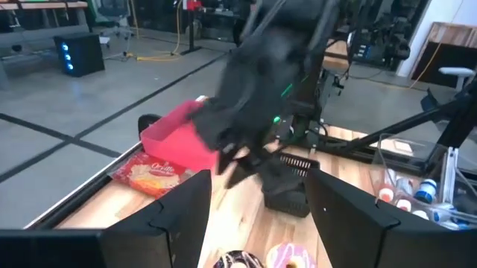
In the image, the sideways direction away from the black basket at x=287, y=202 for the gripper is left.
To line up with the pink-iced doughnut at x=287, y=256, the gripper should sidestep right.
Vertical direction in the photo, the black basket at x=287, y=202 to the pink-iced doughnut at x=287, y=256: down.
